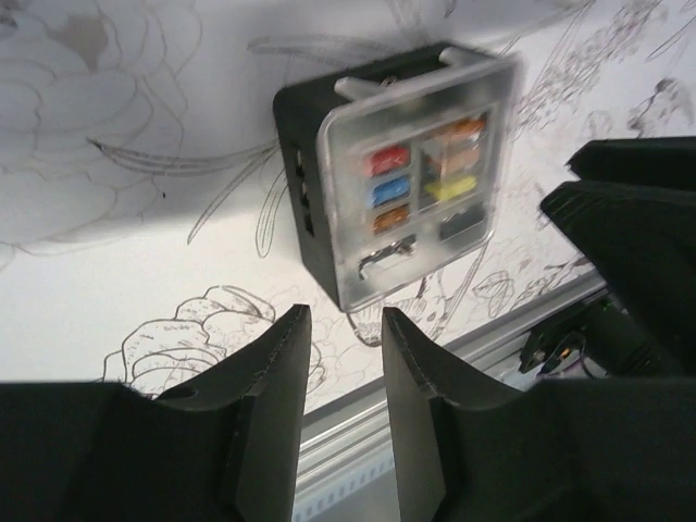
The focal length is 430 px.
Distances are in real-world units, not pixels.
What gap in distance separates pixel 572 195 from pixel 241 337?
15.3cm

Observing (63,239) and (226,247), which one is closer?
(63,239)

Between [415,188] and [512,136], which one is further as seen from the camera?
[512,136]

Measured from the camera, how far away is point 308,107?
0.430 ft

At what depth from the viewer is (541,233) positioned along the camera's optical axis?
31.7 centimetres

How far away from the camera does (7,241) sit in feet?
0.417

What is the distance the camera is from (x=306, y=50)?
5.68 inches

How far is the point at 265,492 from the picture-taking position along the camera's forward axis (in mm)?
71

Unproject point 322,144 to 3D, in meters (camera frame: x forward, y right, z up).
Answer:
(0.127, -0.008, 0.035)

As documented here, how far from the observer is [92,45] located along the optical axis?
0.112 meters

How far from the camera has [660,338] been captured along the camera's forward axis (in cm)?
13.4

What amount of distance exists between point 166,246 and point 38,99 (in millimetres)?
60

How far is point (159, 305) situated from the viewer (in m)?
0.169

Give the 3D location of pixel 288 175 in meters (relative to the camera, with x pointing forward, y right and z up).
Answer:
(0.163, -0.023, 0.033)

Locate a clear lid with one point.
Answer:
(419,179)

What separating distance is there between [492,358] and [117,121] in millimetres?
372

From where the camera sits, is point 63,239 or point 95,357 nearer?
point 63,239

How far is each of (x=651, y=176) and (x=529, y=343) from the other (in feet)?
1.026
